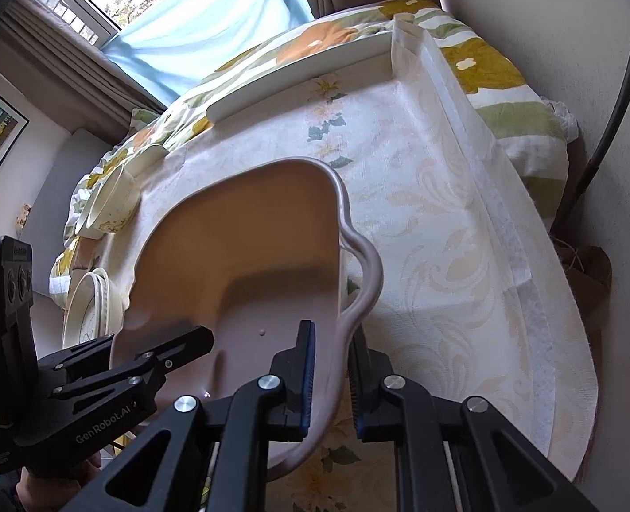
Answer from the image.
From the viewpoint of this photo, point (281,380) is 7.7 cm away.
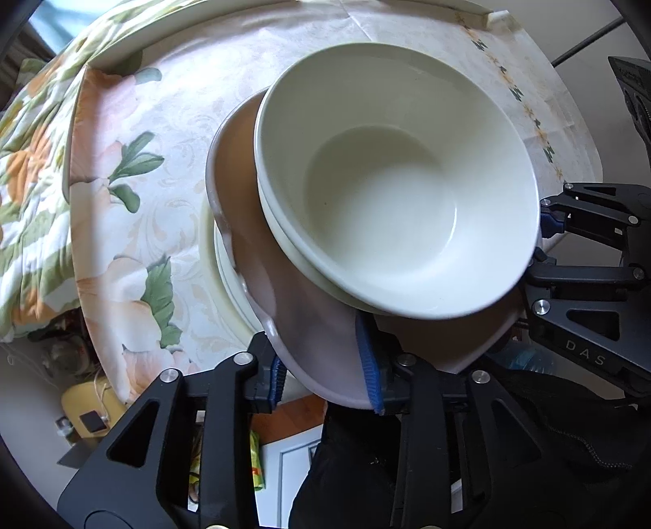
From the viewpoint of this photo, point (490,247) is 9.4 cm away.
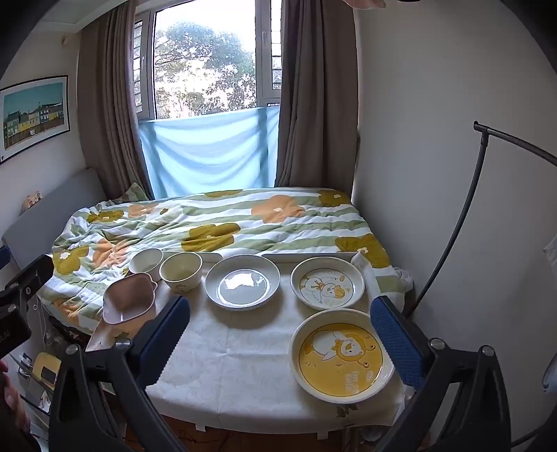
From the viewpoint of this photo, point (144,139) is 139.3 cm away.
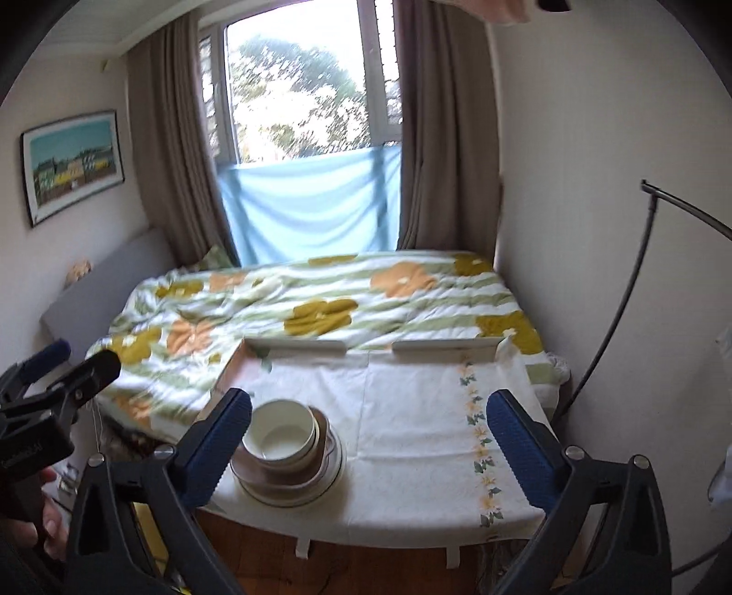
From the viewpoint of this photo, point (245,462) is 33.9 cm away.
